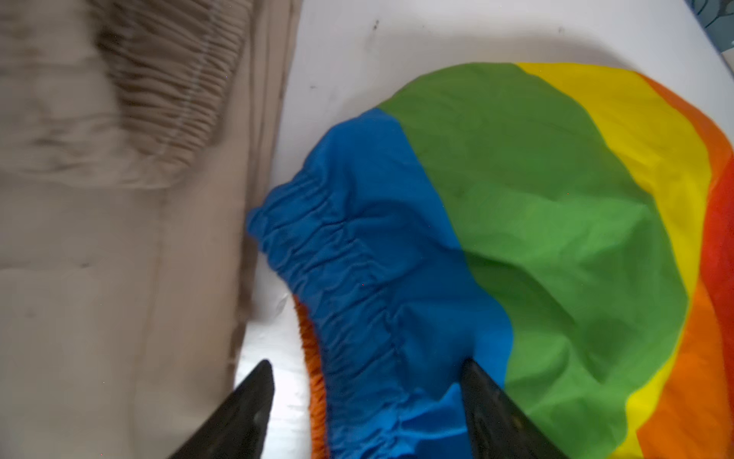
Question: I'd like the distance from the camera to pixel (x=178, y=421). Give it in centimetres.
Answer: The camera is 8.3 centimetres from pixel (x=178, y=421).

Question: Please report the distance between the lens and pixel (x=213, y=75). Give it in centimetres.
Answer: Around 8.2 centimetres.

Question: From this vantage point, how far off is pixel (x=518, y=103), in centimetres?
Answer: Pixel (x=518, y=103) sits about 12.2 centimetres away.

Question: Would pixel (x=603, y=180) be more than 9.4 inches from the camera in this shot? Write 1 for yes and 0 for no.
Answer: 0

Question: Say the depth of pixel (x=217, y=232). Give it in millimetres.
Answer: Its depth is about 89 millimetres.

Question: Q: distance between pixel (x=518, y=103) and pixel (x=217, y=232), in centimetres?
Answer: Somewhere around 13.9 centimetres.

